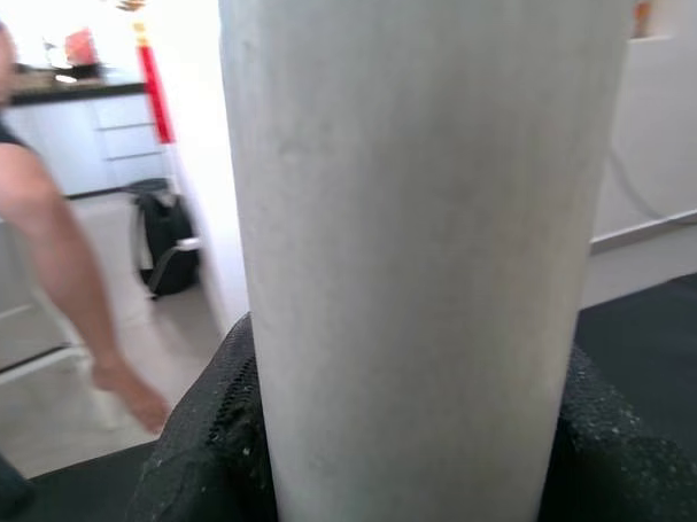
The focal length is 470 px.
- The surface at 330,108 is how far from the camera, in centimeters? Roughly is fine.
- It's roughly 4 cm from the lens.
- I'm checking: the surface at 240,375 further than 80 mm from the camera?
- No
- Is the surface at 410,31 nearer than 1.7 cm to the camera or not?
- No
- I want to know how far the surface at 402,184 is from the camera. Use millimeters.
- The camera is 45 mm from the surface at 402,184.
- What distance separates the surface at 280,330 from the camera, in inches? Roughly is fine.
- Roughly 2 in.
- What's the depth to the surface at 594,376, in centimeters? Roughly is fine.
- It's 7 cm away.
